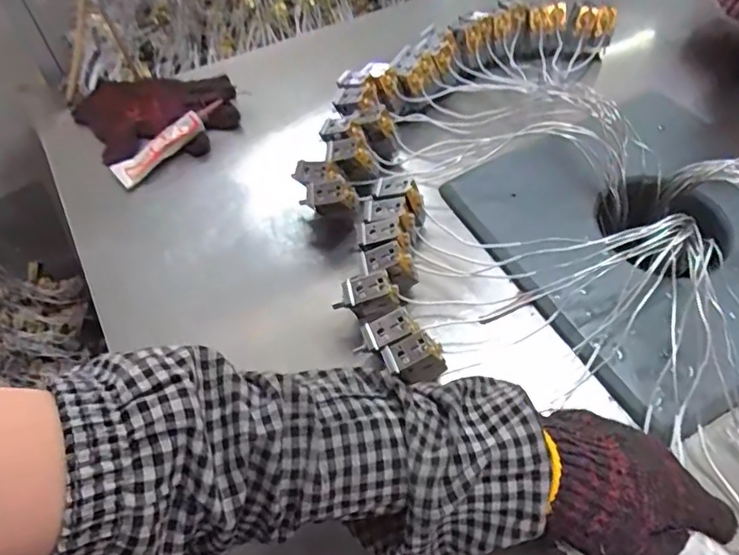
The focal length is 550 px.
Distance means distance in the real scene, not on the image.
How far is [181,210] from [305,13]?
795mm

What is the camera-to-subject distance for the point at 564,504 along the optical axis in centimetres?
30.6

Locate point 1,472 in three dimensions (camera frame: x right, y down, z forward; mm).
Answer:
(-160, 85, 242)

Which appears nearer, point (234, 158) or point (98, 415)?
point (98, 415)

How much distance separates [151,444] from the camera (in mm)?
240

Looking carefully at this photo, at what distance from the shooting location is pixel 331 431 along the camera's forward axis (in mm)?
283

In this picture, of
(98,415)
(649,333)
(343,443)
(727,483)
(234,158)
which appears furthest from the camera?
(234,158)

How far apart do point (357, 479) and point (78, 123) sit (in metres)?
0.58

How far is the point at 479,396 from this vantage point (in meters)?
0.34

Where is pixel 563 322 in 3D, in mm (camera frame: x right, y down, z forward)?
(167, 38, 478)

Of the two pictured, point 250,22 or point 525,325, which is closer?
point 525,325

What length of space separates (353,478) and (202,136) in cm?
46.3

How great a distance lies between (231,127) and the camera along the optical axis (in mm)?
663

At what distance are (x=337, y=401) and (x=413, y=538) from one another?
0.263 ft

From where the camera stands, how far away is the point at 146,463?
0.24 meters

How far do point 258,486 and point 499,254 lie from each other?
0.32 m

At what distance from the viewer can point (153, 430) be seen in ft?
0.79

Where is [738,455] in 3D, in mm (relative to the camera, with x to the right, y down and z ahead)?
(282, 136, 423)

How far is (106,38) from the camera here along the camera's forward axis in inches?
41.49

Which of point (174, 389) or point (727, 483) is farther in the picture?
point (727, 483)

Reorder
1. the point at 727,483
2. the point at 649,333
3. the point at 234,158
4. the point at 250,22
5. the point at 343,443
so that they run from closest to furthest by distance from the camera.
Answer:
1. the point at 343,443
2. the point at 727,483
3. the point at 649,333
4. the point at 234,158
5. the point at 250,22

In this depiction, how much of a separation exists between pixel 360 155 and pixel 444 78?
187 mm

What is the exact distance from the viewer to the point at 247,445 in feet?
0.85
